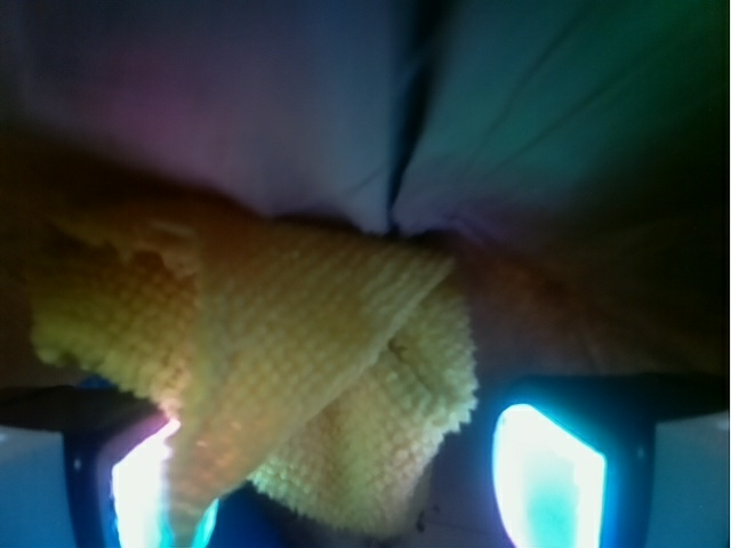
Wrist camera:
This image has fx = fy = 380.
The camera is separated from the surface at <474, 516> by 10 cm.
